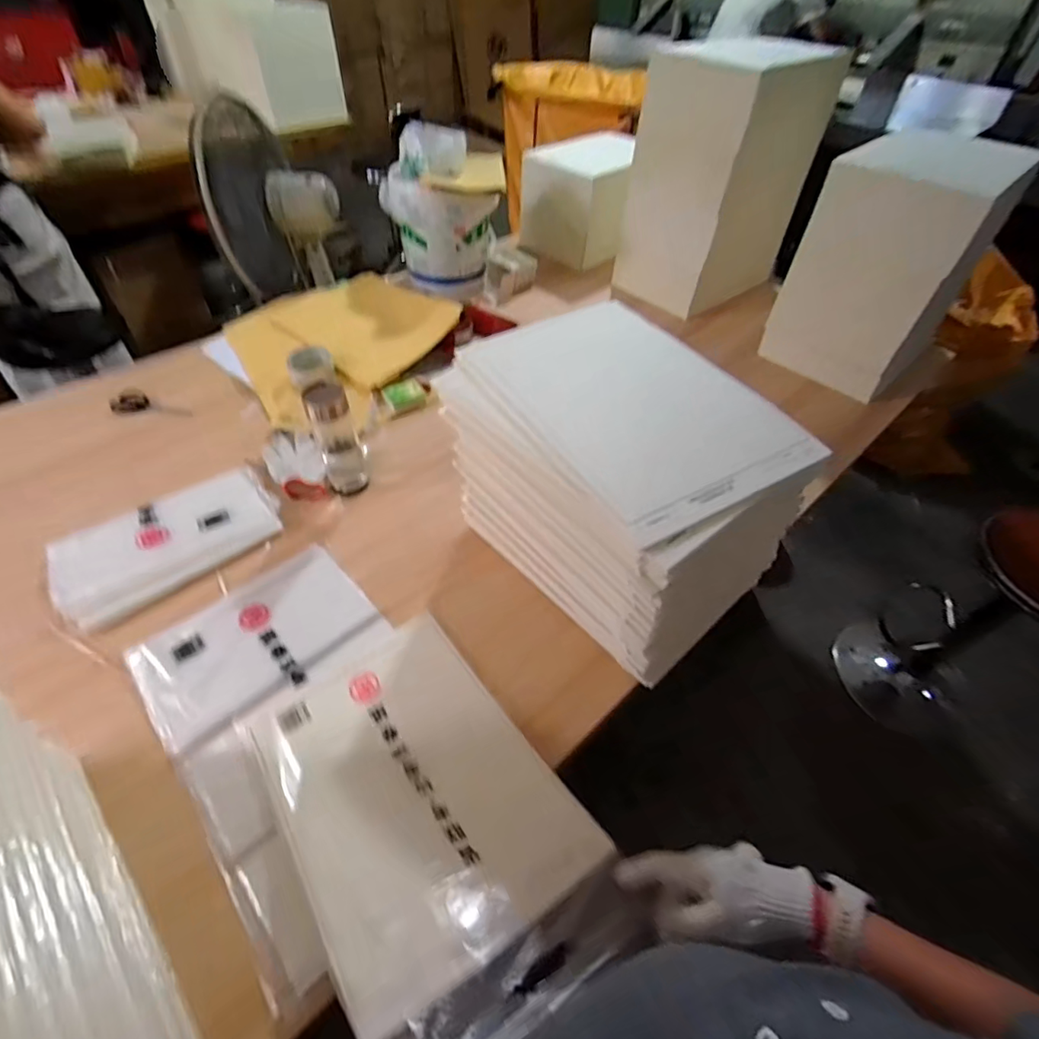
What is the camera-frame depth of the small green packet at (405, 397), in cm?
106.6
